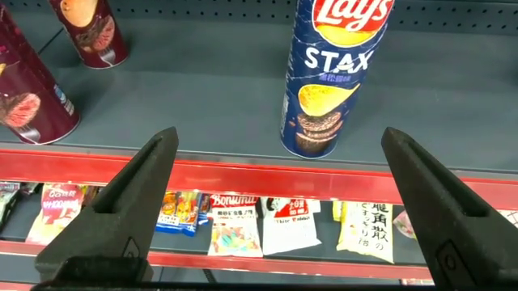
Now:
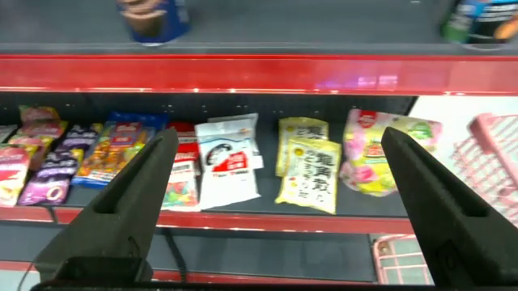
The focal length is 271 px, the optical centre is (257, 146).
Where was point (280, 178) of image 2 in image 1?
[339, 223]
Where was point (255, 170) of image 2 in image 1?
[314, 216]
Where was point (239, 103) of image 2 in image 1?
hidden
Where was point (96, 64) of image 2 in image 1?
[254, 172]
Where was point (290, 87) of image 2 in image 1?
hidden
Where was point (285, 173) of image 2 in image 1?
[342, 218]
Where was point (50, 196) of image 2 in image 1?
hidden
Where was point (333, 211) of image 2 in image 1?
[391, 259]
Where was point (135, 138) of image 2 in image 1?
hidden
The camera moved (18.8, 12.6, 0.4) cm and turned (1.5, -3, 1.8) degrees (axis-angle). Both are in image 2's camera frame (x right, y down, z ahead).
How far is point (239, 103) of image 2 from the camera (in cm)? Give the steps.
Same point in image 1: hidden, so can't triangulate
Estimated depth ≈ 74.6 cm
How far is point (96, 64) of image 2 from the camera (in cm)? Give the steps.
Same point in image 1: (254, 172)
Lens distortion: small
Corrected for the turn = (254, 172) rotated by (-1.5, 3, -1.8) degrees = (269, 179)
Disparity in x = 269 − 96 = 173 px
Pixels from centre = 269 − 257 = 12 px
Depth = (focal length × move right − pixels from centre × move ahead) / disparity = (271 × 18.8 − 12 × 0.4) / 173 = (5094.8 − 4.8) / 173 = 5090 / 173 = 29.4 cm
